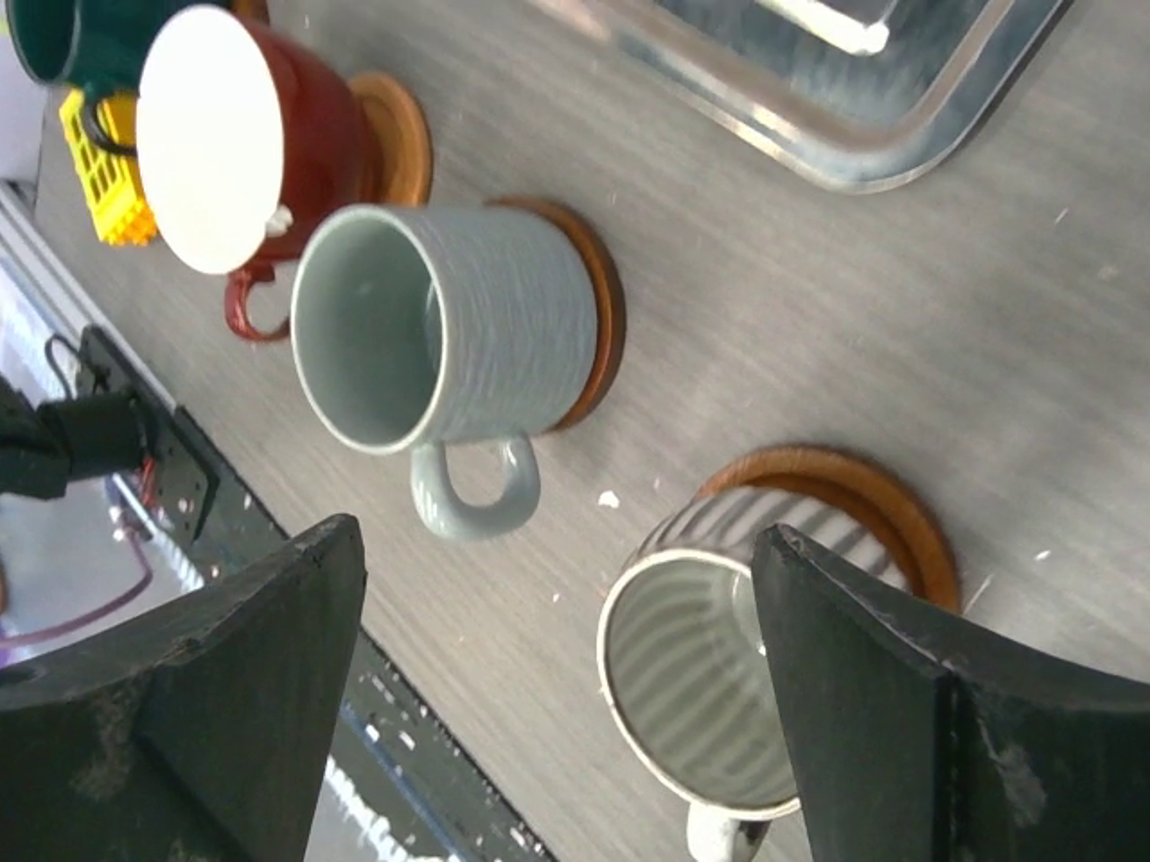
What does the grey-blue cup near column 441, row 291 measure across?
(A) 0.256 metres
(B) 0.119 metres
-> B
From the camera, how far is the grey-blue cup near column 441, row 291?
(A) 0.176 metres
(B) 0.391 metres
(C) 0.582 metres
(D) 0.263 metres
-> D
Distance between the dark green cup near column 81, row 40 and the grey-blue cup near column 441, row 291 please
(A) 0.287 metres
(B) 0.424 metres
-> A
